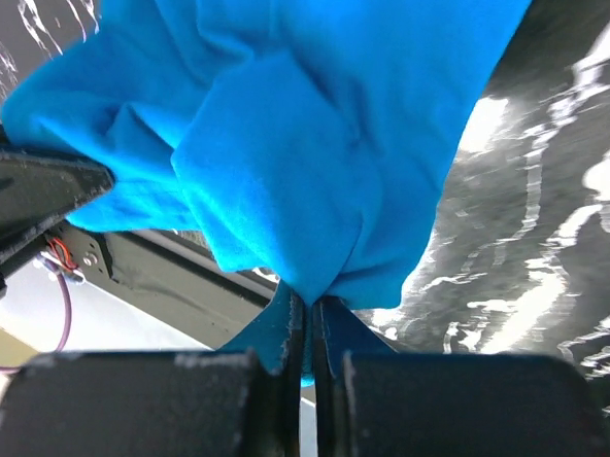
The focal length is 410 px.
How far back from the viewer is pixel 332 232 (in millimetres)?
120

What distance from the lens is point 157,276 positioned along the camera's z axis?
398 mm

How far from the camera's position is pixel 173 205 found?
181 mm

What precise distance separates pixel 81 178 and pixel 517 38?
0.175m

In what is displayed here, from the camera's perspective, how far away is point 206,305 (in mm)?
390

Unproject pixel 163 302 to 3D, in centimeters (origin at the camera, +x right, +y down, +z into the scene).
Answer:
(-14.8, 7.7, 42.4)

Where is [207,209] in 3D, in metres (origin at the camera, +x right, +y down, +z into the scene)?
(-0.031, -0.006, 0.128)

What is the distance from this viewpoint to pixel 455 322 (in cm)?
26.1

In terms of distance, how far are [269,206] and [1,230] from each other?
4.09 inches

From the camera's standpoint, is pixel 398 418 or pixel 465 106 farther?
pixel 465 106

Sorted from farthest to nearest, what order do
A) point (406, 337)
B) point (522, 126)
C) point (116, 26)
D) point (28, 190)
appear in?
point (406, 337), point (116, 26), point (522, 126), point (28, 190)

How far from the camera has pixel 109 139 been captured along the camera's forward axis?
0.499ft

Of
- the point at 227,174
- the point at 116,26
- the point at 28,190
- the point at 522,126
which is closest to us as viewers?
the point at 227,174

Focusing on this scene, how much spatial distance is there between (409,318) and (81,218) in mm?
209

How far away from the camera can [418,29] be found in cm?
15.3

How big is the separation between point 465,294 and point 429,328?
0.046 metres

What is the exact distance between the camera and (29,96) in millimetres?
147

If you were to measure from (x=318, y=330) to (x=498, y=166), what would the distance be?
0.452ft

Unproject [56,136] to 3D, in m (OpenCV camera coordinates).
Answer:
(-0.092, -0.034, 0.150)

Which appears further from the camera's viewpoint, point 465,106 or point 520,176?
point 520,176

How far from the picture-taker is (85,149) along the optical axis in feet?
0.504

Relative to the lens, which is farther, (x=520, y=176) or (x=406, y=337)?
(x=406, y=337)

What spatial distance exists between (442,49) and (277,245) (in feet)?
0.341
